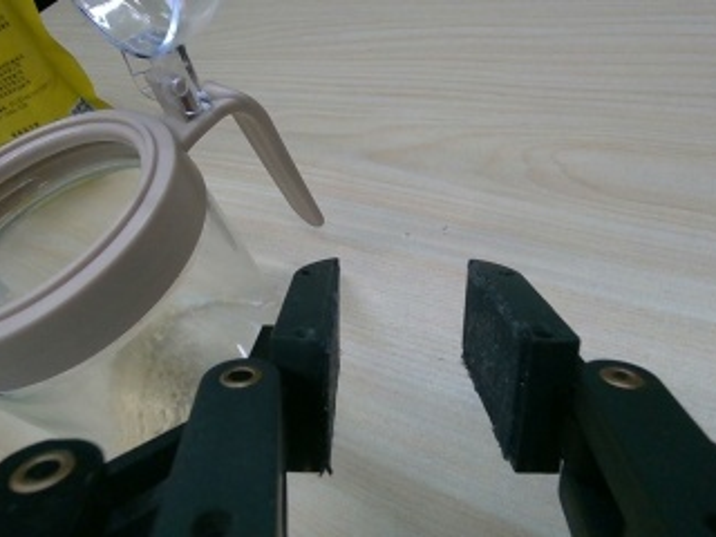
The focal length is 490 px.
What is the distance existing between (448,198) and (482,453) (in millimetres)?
111

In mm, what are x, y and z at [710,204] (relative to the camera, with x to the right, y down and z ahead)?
(133, -24, 181)

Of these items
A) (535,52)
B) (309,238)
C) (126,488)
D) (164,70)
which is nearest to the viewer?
(126,488)

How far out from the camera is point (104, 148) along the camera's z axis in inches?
5.54

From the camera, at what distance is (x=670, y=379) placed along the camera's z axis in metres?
0.147

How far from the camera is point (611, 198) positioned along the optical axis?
19.4 cm

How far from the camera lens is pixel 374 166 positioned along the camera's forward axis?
24.0 cm

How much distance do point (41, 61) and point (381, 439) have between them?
25.2cm

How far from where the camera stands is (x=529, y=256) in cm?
18.7

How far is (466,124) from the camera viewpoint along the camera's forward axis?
243 mm

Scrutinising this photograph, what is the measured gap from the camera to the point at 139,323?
10.8cm

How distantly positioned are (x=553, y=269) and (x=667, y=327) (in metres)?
0.041

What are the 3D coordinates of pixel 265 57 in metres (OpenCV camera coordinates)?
(-0.065, -0.149, 0.341)

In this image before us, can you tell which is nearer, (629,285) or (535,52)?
(629,285)

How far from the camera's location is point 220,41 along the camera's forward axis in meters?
0.374

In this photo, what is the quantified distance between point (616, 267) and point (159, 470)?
165 millimetres

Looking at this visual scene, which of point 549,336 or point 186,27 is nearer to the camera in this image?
point 549,336

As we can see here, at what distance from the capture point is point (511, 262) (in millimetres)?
187

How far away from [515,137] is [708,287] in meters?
0.105

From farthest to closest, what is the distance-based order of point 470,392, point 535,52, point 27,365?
point 535,52 → point 470,392 → point 27,365

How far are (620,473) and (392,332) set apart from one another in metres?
0.126

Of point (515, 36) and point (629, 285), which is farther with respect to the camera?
point (515, 36)

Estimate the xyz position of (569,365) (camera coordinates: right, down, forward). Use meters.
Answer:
(0.032, 0.015, 0.074)
